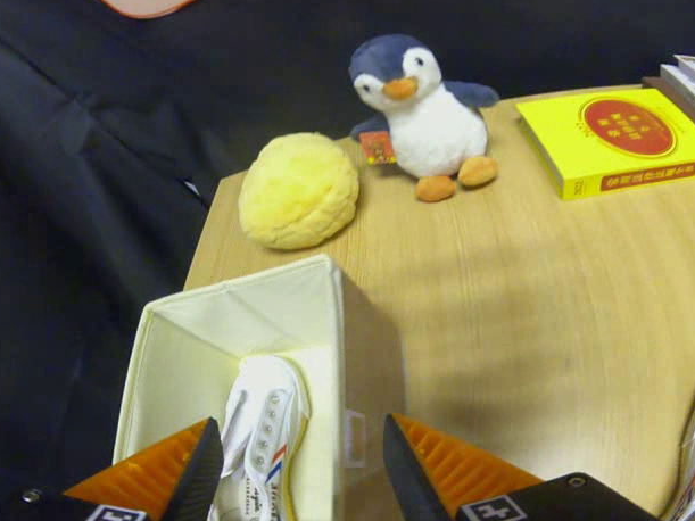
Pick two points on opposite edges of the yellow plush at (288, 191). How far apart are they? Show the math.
Real size ≈ 13.8 cm
Endpoints: (240, 191), (357, 191)
Size in the image = 357 − 240 = 117 px
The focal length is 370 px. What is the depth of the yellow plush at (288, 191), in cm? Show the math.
Depth = focal length × real size ÷ size in the image = 370 × 13.8 ÷ 117 = 43.6 cm
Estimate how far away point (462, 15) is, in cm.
39.3
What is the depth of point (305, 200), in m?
0.402
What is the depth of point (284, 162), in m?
0.410
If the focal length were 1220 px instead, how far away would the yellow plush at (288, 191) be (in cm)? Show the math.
Depth = focal length × real size ÷ size in the image = 1220 × 13.8 ÷ 117 = 143.9 cm
